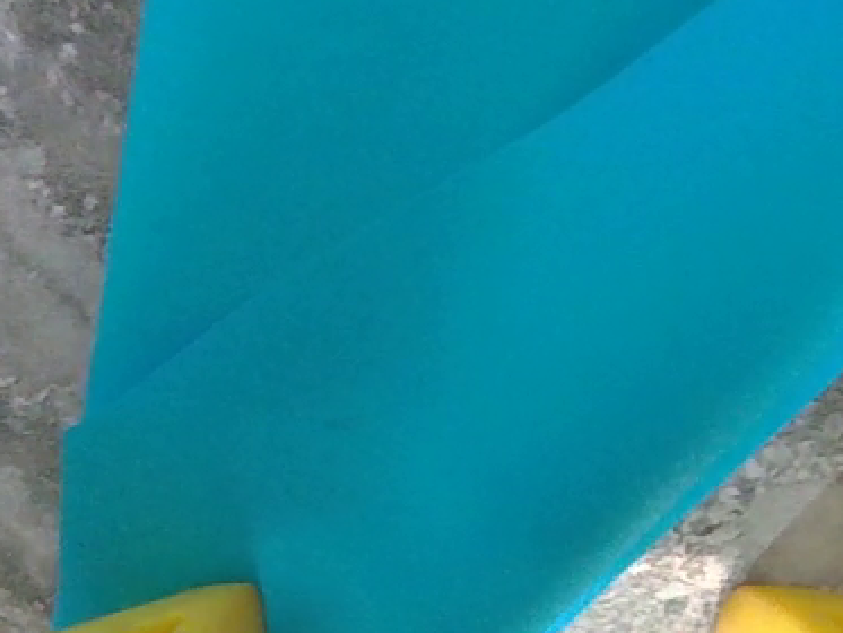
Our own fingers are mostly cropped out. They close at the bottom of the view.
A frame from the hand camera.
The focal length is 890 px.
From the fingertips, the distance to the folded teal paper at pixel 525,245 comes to 4.3 cm.
